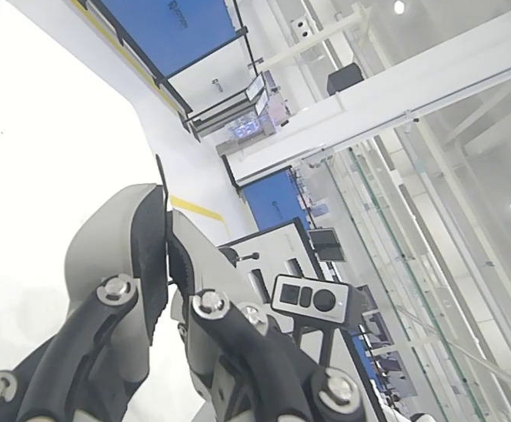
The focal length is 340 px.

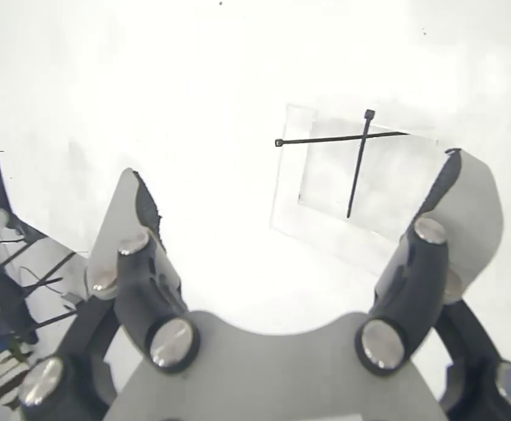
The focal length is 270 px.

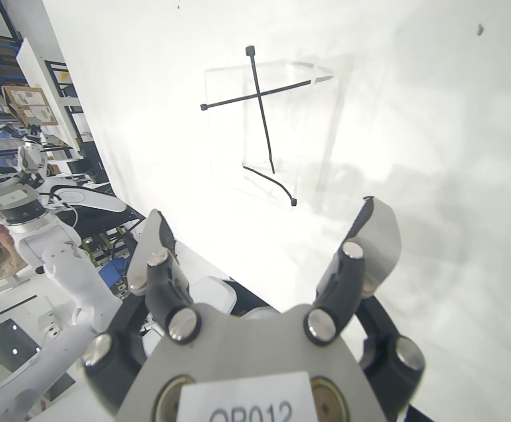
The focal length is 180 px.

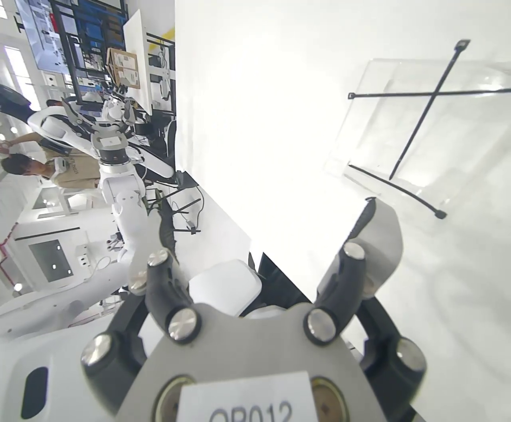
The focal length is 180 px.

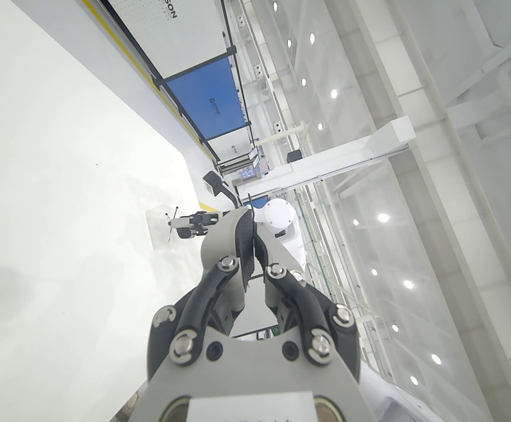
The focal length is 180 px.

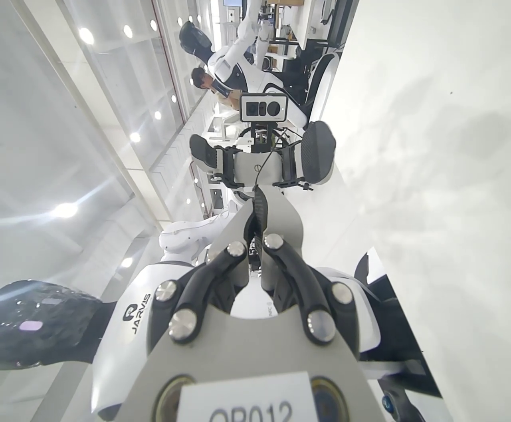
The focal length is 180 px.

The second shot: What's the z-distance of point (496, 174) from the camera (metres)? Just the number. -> 0.14
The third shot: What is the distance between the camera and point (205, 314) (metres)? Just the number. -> 0.06
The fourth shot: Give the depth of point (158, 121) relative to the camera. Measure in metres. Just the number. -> 2.16
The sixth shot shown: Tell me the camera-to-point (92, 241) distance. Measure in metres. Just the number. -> 3.28
